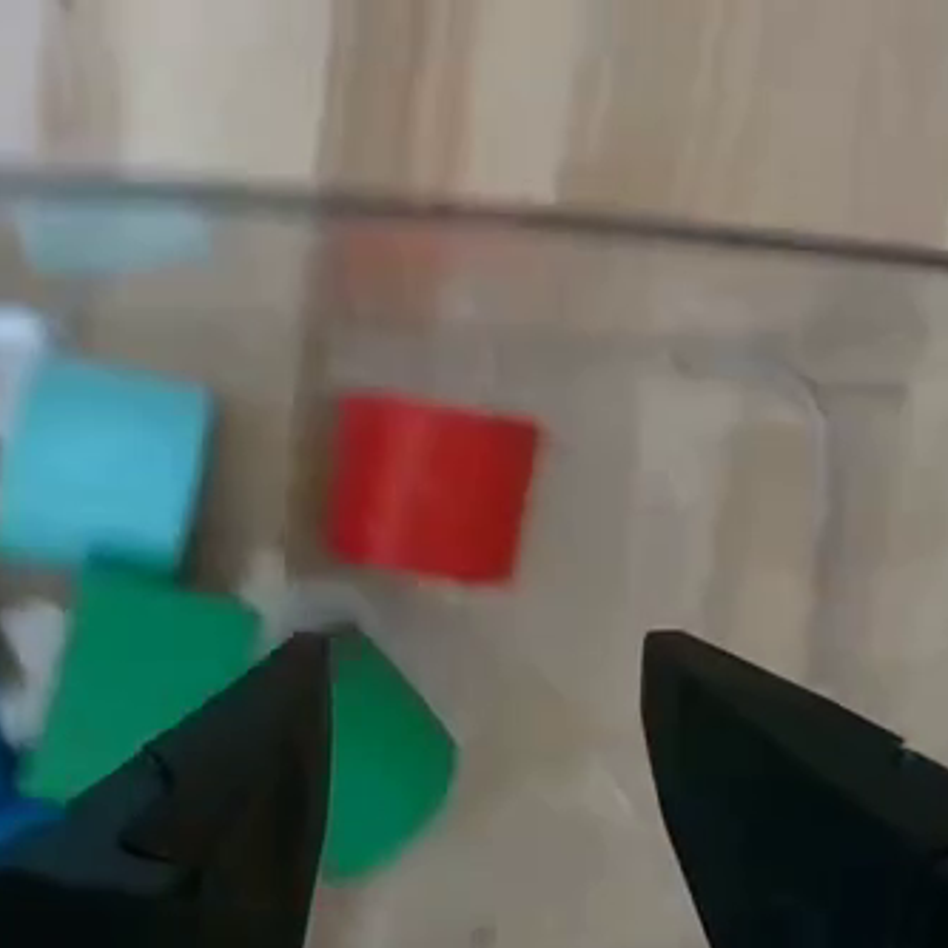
Wedging a spacer between the green block seen at (160, 653) and the red block seen at (431, 459), should it be placed just left or right of the red block seen at (431, 459) in the image?
left

Suppose this picture is shown in an ordinary, unmirrored preview. Does the red block seen at (431, 459) appear on the left or right side of the green block seen at (160, 653)?
right

